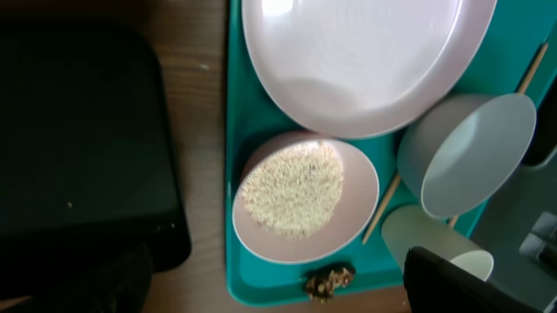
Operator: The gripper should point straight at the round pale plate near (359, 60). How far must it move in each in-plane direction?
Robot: Right 6 centimeters, up 4 centimeters
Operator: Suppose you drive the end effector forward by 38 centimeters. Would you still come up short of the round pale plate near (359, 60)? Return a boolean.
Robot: False
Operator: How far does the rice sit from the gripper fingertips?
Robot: Approx. 15 centimeters
